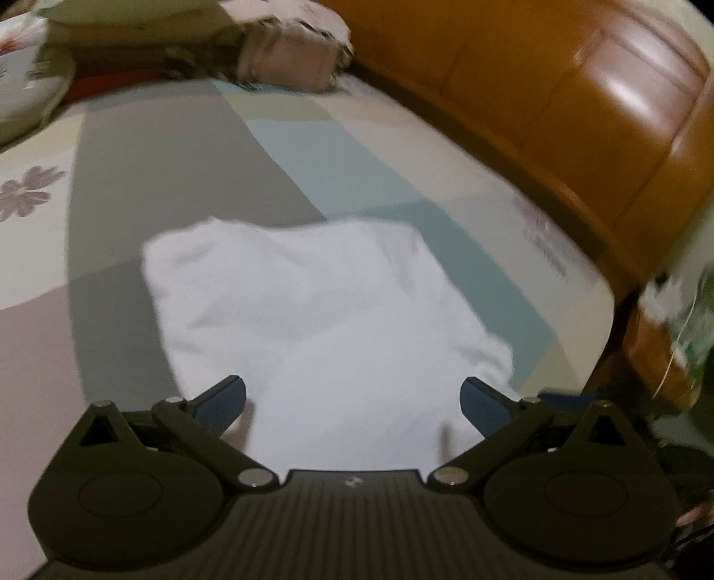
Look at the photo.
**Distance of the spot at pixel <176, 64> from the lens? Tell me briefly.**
About 43.9 cm.

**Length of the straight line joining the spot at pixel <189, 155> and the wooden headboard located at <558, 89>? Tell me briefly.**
Best guess: 68.7 cm.

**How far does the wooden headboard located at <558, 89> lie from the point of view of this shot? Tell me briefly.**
About 48.5 cm from the camera.

